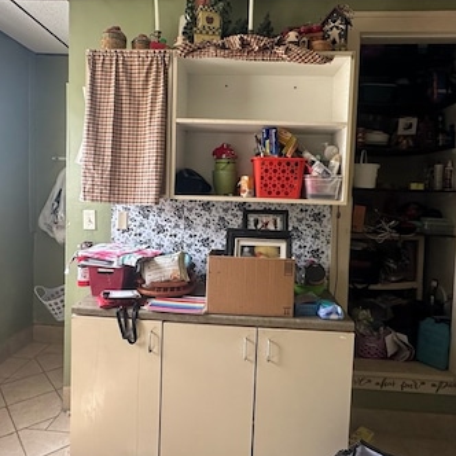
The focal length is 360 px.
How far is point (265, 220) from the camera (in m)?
1.997
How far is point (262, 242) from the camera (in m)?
1.789
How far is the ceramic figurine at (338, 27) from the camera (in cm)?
176.3
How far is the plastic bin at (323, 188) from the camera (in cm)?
174.9
